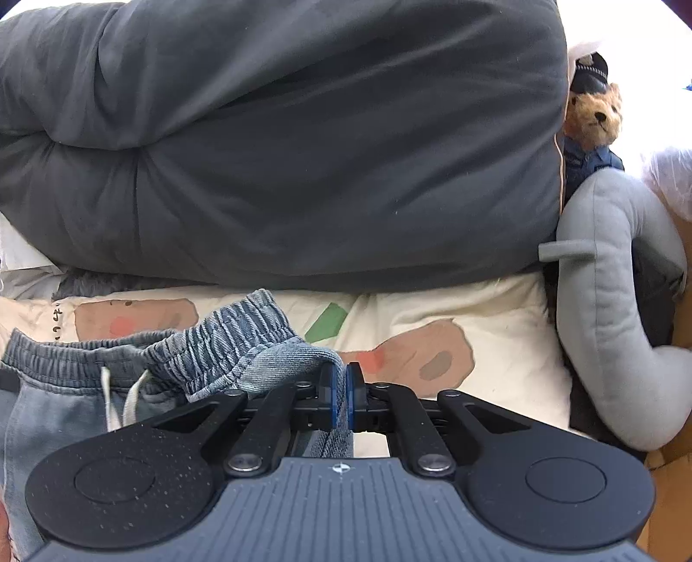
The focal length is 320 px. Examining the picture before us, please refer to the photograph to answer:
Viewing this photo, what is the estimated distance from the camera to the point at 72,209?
296 mm

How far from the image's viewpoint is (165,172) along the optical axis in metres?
0.28

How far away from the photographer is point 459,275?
29.4 centimetres

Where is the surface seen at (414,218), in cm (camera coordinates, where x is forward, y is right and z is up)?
(27.1, 6.2, 6.5)

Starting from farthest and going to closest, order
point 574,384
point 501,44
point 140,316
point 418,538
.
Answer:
1. point 140,316
2. point 574,384
3. point 501,44
4. point 418,538

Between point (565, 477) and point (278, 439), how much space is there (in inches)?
2.48

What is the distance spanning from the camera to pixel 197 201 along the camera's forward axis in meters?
0.30

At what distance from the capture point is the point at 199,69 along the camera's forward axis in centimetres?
21.9

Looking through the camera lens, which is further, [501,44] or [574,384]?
[574,384]

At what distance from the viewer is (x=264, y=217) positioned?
30.2cm

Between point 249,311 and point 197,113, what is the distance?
0.709 ft

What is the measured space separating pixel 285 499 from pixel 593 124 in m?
0.40

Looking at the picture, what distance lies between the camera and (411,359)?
294 mm

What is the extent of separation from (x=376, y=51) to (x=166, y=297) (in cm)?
36.1

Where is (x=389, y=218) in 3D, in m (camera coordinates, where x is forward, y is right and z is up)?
(0.276, 0.040, 0.066)

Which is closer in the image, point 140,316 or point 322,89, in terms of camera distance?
point 322,89

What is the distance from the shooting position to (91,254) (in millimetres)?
338
